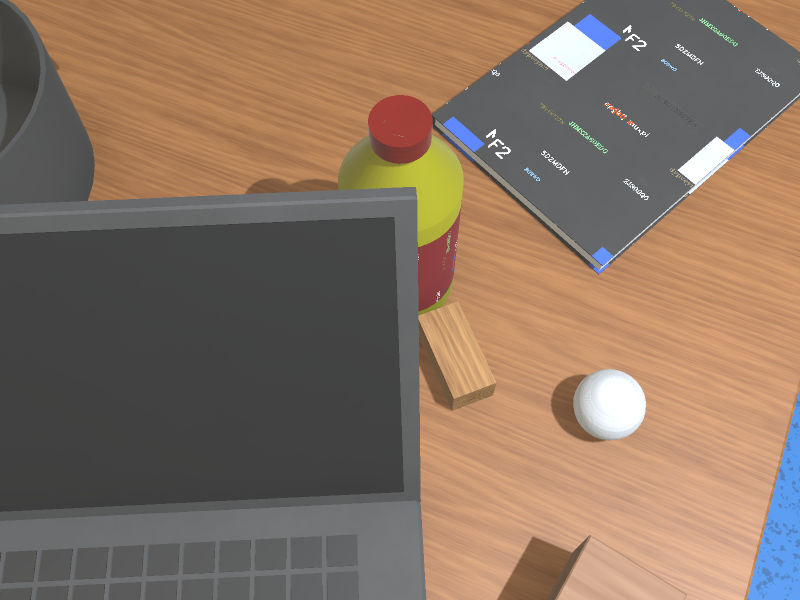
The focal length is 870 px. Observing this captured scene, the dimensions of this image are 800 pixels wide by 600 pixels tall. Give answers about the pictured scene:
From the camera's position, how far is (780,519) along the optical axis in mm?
1250

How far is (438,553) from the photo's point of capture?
1.552 feet

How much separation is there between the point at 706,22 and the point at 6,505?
1.805 ft

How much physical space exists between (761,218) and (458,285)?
0.204m

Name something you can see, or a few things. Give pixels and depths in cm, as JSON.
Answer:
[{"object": "block", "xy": [456, 356], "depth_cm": 50.0}]

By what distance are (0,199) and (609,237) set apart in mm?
362

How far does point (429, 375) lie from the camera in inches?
20.38

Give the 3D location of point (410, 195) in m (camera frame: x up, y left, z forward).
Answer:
(0.040, -0.004, 0.335)

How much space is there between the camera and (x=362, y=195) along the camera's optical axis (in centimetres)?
33.6

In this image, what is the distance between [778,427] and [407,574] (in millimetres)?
231

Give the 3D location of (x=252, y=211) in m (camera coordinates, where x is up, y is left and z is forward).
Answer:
(0.034, 0.057, 0.336)

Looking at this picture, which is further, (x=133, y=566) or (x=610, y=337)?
(x=610, y=337)

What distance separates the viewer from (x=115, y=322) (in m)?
0.372

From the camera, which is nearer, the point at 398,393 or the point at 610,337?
the point at 398,393

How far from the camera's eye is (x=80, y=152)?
0.555 meters

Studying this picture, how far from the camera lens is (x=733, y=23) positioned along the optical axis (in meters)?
0.619

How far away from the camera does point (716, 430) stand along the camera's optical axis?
50.2cm

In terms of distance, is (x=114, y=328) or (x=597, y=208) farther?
(x=597, y=208)
